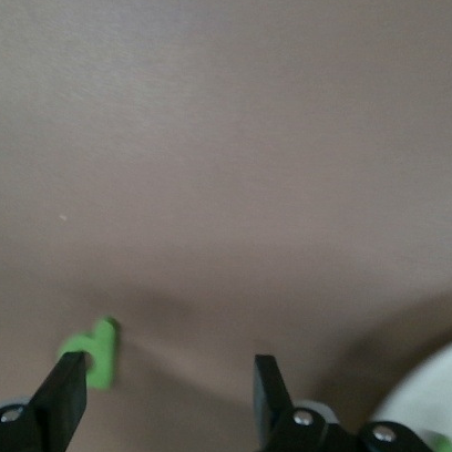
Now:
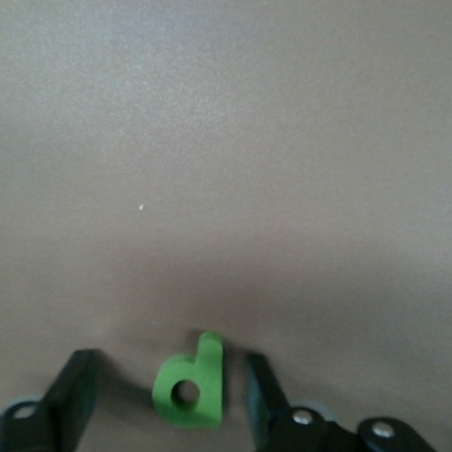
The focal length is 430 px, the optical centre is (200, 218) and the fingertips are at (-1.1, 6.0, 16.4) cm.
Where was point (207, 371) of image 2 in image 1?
[101, 345]
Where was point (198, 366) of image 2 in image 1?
[95, 340]
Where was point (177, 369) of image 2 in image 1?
[78, 342]
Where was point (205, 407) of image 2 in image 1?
[97, 372]
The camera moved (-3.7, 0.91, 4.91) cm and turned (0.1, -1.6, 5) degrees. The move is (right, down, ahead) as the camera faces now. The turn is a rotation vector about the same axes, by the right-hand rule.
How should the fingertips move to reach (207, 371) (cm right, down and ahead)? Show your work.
Same point in image 1: (101, 345)
Lens distortion: small
Corrected for the turn = (101, 345) rotated by (-0.1, 1.6, -5) degrees = (125, 353)
Parallax in x = 125 − 207 = -82 px
Pixels from centre = 125 − 200 = -75 px
Depth = (focal length × move right − pixels from centre × move ahead) ÷ parallax = (430 × (-3.7) − (-75) × 4.91) ÷ (-82) = (-1591 − (-368.25)) ÷ (-82) = -1222.75 ÷ (-82) = 14.9 cm
Right of the camera = (x − centre x) × depth ÷ focal length = (207 − 200) × 14.9 ÷ 430 = 0.2 cm
Down from the camera = (y − centre y) × depth ÷ focal length = (371 − 218) × 14.9 ÷ 430 = 5.3 cm
From the fingertips = (right, down, depth) − fingertips = (0.2, 5.3, 14.9) − (-1.1, 6.0, 16.4) = (1.3, -0.7, -1.5) cm
Between the fingers? yes
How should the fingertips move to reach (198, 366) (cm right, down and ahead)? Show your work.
Same point in image 1: (95, 340)
Lens distortion: small
Corrected for the turn = (95, 340) rotated by (-0.1, 1.6, -5) degrees = (119, 348)
Parallax in x = 119 − 198 = -79 px
Pixels from centre = 119 − 200 = -81 px
Depth = (focal length × move right − pixels from centre × move ahead) ÷ parallax = (430 × (-3.7) − (-81) × 4.91) ÷ (-79) = (-1591 − (-397.71)) ÷ (-79) = -1193.29 ÷ (-79) = 15.1 cm
Right of the camera = (x − centre x) × depth ÷ focal length = (198 − 200) × 15.1 ÷ 430 = -0.1 cm
Down from the camera = (y − centre y) × depth ÷ focal length = (366 − 218) × 15.1 ÷ 430 = 5.2 cm
From the fingertips = (right, down, depth) − fingertips = (-0.1, 5.2, 15.1) − (-1.1, 6.0, 16.4) = (1.0, -0.8, -1.3) cm
Between the fingers? yes
